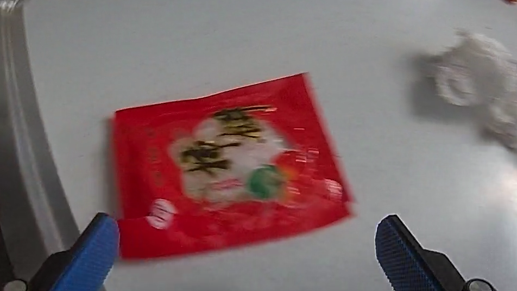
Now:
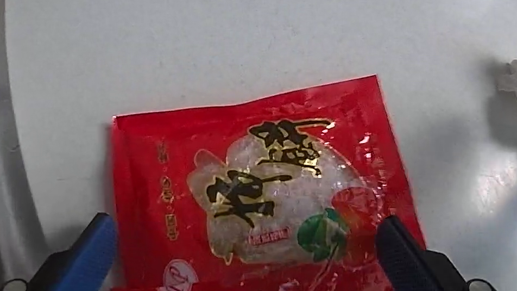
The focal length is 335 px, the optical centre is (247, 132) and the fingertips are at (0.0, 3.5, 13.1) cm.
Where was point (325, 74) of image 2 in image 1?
[269, 73]
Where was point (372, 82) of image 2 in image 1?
[304, 77]
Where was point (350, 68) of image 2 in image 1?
[290, 68]
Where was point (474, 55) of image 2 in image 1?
[403, 51]
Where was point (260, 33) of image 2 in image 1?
[222, 45]
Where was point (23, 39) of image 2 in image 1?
[43, 61]
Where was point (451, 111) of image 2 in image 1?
[378, 95]
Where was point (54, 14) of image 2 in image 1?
[67, 41]
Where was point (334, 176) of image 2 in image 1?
[273, 143]
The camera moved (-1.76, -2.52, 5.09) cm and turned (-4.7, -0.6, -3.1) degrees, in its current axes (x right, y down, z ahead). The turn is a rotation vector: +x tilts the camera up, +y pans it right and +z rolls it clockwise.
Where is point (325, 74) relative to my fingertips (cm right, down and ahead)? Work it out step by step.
Match in image 1: (269, 73)
Lens distortion: small
Without the rotation = (269, 73) rotated by (4.7, 0.6, 3.1) degrees = (277, 46)
Parallax in x = 277 - 325 = -48 px
Pixels from centre = 277 - 247 = 30 px
Depth = (focal length × move right - pixels from centre × move ahead) / parallax = (335 × (-1.76) - 30 × 5.09) / (-48) = (-589.6 - 152.7) / (-48) = -742.3 / (-48) = 15.5 cm
Right of the camera = (x - centre x) × depth / focal length = (325 - 247) × 15.5 / 335 = 3.6 cm
Down from the camera = (y - centre y) × depth / focal length = (74 - 132) × 15.5 / 335 = -2.7 cm
Offset = (right, down, depth) - fingertips = (3.6, -2.7, 15.5) - (0.0, 3.5, 13.1) = (3.6, -6.2, 2.4) cm
Between the fingers? no
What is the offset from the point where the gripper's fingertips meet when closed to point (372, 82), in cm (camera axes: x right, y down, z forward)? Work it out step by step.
Match in image 1: (304, 77)
Lens distortion: too large to triangulate
Estimated depth ≈ 14.4 cm
Right of the camera ≈ 5.7 cm
Down from the camera ≈ -2.3 cm
Offset = (right, down, depth) - fingertips = (5.7, -2.3, 14.4) - (0.0, 3.5, 13.1) = (5.7, -5.8, 1.3) cm
Between the fingers? no
